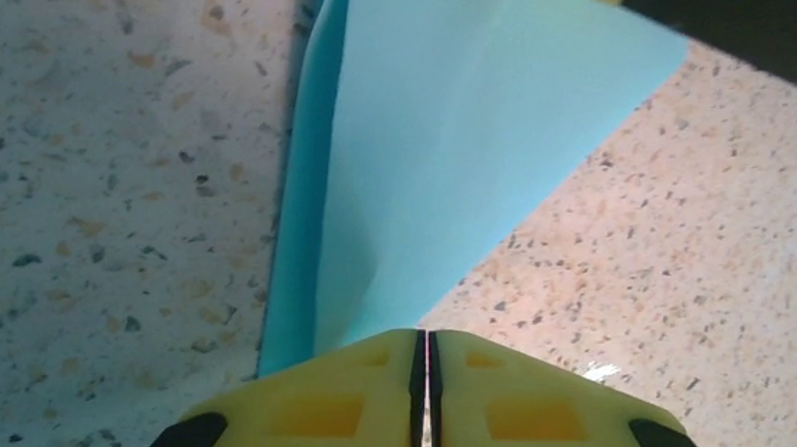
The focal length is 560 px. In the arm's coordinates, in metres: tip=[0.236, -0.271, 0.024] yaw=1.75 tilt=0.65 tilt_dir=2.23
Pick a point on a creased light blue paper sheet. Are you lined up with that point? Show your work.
Creased light blue paper sheet: pixel (485, 78)
Going straight down, the gripper lands at: (382, 317)
Gap right in the picture ≈ 0.023 m
Gap up in the picture ≈ 0.045 m
Picture right, in the arm's axes = (cos(yaw), sin(yaw)) = (cos(1.75), sin(1.75)) = (-0.178, 0.984)
Picture up, in the arm's axes = (-sin(yaw), cos(yaw)) = (-0.984, -0.178)
Move = gap right × picture right + gap up × picture up = 0.023 × (-0.178, 0.984) + 0.045 × (-0.984, -0.178) = (-0.048, 0.015) m
Goal = tip + move = (0.236, -0.271) + (-0.048, 0.015) = (0.188, -0.256) m
Distance to move = √((-0.048)² + 0.015²) = 0.050 m
Lined up (within 0.02 m)? 0.050 ≥ 0.02, so no
